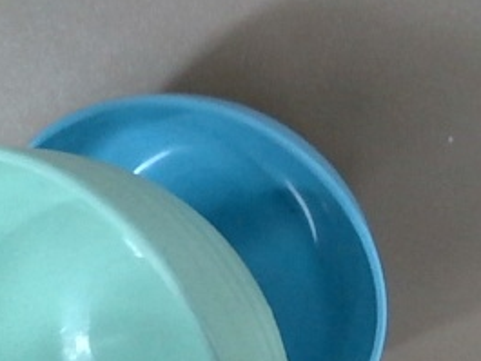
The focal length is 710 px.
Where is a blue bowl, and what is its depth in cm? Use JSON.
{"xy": [262, 185], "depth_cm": 24.3}
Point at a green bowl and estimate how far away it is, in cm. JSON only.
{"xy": [48, 321], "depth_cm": 20.8}
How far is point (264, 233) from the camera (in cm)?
24.8
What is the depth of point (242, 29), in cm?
24.6
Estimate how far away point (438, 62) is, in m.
0.240
